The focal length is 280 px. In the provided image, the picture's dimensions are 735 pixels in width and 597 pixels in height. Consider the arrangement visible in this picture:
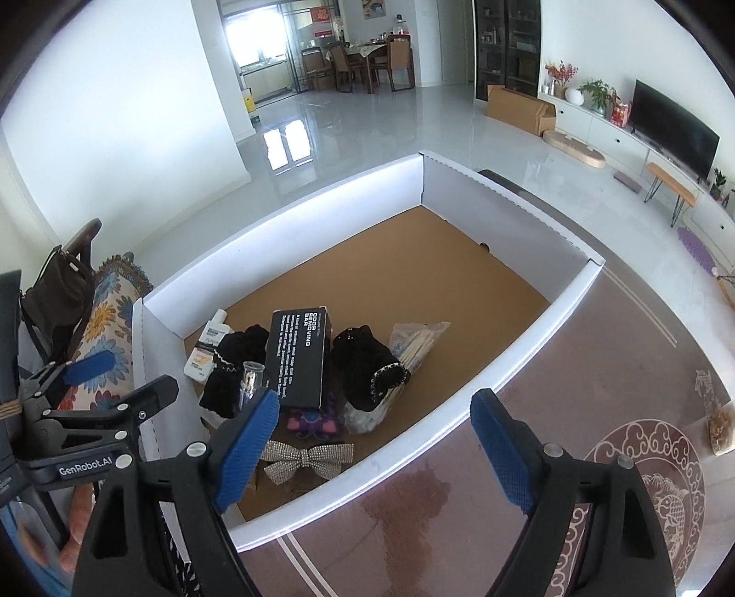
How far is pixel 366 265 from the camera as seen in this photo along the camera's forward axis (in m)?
0.390

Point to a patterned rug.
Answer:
[664, 501]

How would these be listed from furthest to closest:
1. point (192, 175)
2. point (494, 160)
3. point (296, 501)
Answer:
point (494, 160) > point (192, 175) > point (296, 501)

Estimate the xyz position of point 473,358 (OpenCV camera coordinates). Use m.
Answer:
(0.111, 0.047, 0.295)

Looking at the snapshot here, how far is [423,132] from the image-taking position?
2.026 meters

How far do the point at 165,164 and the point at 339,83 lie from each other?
3323 mm

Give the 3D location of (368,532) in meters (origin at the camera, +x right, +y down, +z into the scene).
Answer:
(-0.004, 0.205, 0.212)

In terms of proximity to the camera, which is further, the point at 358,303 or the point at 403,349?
the point at 358,303

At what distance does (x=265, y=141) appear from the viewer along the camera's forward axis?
7.834ft

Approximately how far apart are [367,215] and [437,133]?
86.34 inches

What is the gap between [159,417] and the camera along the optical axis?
20.9 centimetres

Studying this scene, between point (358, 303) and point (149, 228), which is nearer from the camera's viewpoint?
point (358, 303)

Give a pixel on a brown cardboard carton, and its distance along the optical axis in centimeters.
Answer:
(519, 108), 180.3 centimeters

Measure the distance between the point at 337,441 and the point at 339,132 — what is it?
106.26 inches

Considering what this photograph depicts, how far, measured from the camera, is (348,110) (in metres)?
2.636

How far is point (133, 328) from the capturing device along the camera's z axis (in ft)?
0.843

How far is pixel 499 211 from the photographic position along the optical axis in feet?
1.049

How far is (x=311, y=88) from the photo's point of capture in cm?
356.1

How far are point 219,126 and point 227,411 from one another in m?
1.932

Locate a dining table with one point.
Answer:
[368, 53]
